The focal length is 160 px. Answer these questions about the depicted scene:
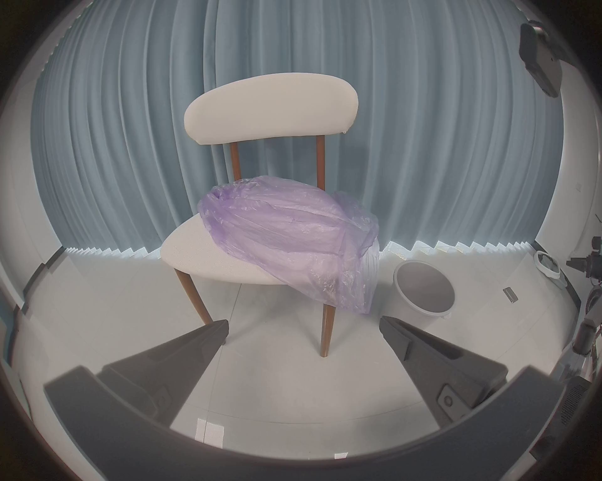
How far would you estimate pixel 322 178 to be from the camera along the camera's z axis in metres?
0.519

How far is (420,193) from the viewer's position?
26.80 inches

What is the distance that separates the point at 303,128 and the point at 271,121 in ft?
0.285

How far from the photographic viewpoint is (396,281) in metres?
0.439

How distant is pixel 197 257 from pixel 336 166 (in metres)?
0.619

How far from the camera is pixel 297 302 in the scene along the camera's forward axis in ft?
2.138

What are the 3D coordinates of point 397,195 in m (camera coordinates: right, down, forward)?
(0.430, -0.199, 0.647)

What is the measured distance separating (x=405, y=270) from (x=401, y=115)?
60.3cm

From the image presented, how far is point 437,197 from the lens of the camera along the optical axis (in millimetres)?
726

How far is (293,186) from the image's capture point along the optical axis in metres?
0.389

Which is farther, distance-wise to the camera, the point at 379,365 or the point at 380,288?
the point at 380,288

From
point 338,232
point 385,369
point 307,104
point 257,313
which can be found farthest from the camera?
point 257,313

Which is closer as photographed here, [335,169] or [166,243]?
[166,243]

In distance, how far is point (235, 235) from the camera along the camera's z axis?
237 mm

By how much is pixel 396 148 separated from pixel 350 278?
665 millimetres

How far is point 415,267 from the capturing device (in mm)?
499

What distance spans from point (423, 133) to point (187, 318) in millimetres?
1308

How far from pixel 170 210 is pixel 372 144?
0.902 meters

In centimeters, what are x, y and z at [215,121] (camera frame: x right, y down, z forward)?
(-22.4, -31.0, 33.5)

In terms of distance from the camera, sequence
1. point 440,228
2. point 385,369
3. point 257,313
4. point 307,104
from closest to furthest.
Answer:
point 307,104 < point 385,369 < point 257,313 < point 440,228

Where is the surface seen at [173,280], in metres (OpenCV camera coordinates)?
(-0.664, 0.210, 0.702)

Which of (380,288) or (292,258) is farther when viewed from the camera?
(380,288)

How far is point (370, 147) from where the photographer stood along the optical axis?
0.530 meters
